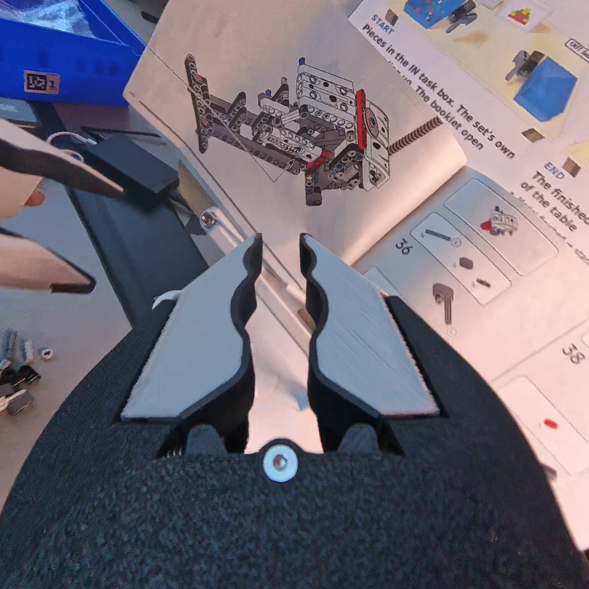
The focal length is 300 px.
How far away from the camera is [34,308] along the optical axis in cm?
26.2

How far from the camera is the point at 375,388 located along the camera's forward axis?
0.071 meters

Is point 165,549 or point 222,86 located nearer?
point 165,549

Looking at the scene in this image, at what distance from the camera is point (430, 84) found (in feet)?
0.550

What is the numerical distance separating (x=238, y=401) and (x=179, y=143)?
0.195m

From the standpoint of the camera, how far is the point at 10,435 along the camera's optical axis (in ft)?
0.708

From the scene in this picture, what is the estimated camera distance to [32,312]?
26.0 centimetres

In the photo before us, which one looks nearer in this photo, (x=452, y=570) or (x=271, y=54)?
(x=452, y=570)

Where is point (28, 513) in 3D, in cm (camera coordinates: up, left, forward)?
(-3.5, 4.3, 5.1)

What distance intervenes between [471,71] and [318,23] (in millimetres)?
89

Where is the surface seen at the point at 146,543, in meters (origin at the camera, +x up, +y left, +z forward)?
(-0.035, 0.021, 0.046)

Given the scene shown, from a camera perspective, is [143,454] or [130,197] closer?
[143,454]

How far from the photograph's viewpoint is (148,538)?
46mm

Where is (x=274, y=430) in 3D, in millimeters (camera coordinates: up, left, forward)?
(-136, 22, 321)

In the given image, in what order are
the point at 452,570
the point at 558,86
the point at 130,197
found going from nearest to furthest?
the point at 452,570, the point at 558,86, the point at 130,197

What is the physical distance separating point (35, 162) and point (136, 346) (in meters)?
0.143

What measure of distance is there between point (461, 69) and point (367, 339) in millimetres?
176

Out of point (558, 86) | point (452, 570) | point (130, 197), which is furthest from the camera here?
point (130, 197)

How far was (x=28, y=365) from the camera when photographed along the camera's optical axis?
0.234m

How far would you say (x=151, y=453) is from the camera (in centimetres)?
5.8

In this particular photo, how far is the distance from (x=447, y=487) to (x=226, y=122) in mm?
207

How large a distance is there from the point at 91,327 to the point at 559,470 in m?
0.348

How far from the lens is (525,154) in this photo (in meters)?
0.160
